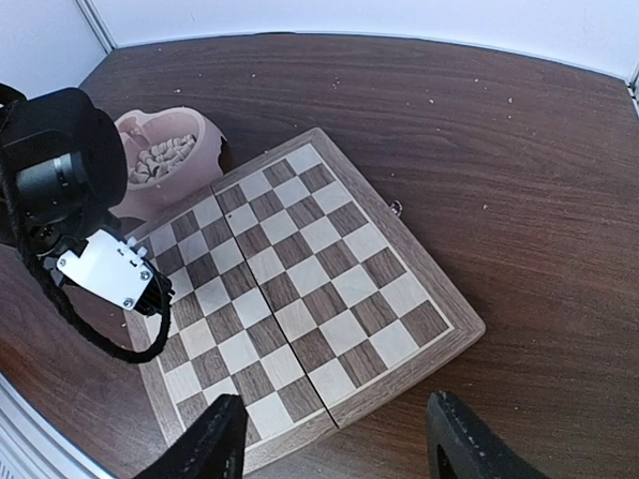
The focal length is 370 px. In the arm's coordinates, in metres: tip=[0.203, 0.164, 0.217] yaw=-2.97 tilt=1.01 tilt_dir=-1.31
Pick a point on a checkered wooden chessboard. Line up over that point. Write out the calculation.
Checkered wooden chessboard: pixel (314, 310)
Spot straight below the gripper: (375, 424)
Error right in the picture ≈ -0.045 m
Error up in the picture ≈ 0.097 m
Picture right, in the arm's axes = (cos(yaw), sin(yaw)) = (cos(-2.97), sin(-2.97)) = (-0.985, -0.171)
Picture up, in the arm's axes = (-sin(yaw), cos(yaw)) = (0.171, -0.985)
Move = error right × picture right + error up × picture up = -0.045 × (-0.985, -0.171) + 0.097 × (0.171, -0.985) = (0.061, -0.088) m
Target = tip + move = (0.203, 0.164) + (0.061, -0.088) = (0.264, 0.076) m
Length of the move = √(0.061² + (-0.088)²) = 0.107 m
Already lined up (within 0.02 m)? 0.107 ≥ 0.02, so no
